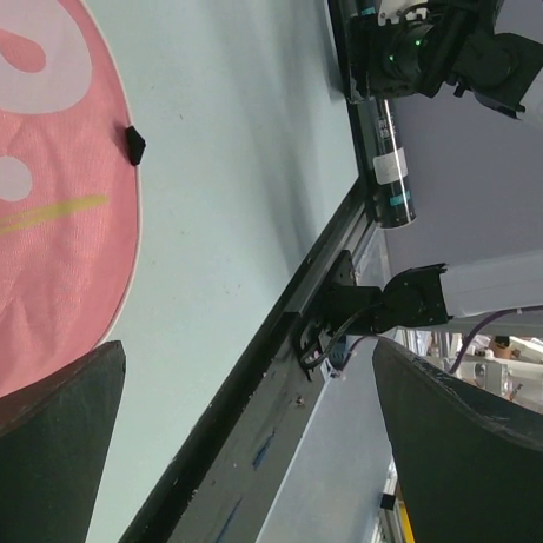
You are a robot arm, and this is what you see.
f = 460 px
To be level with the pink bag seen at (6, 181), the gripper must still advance 8.7 cm.
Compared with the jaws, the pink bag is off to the left.
